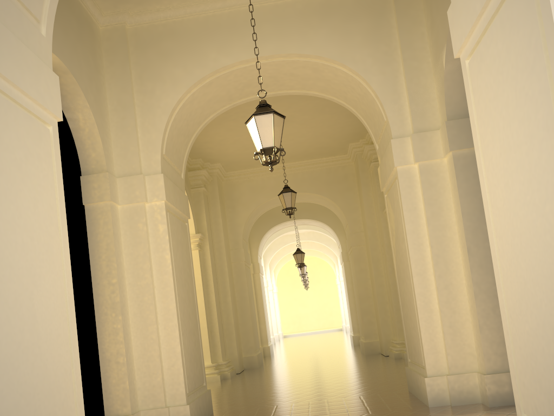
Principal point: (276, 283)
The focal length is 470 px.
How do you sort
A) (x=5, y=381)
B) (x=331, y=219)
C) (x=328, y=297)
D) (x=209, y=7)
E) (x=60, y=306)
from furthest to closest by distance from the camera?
(x=328, y=297) > (x=331, y=219) > (x=209, y=7) > (x=60, y=306) > (x=5, y=381)

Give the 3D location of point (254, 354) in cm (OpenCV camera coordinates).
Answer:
(-76, 233, 1562)

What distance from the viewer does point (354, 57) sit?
7299mm

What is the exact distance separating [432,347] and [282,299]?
35498mm

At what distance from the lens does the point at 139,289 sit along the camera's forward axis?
284 inches

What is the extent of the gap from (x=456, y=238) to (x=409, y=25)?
3313 mm

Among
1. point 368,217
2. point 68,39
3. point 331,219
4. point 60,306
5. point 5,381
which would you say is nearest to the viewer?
point 5,381

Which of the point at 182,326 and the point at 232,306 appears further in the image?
the point at 232,306

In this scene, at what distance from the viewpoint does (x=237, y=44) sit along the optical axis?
24.5 ft

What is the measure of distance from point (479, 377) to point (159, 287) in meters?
4.86

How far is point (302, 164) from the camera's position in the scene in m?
15.8

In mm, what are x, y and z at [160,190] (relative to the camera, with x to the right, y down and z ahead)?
(-1813, -1440, 7368)

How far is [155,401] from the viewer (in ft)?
23.3

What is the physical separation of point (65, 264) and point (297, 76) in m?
5.64

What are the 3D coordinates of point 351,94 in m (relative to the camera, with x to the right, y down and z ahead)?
(1.27, -3.21, 8.05)

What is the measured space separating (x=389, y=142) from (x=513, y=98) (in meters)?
4.37

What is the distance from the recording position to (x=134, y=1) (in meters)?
7.24

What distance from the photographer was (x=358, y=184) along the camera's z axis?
50.5ft

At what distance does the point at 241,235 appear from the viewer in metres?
15.9

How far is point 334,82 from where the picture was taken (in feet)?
26.2

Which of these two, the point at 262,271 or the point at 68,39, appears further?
the point at 262,271

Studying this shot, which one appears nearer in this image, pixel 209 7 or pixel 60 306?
pixel 60 306

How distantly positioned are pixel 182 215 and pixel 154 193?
1.03 meters
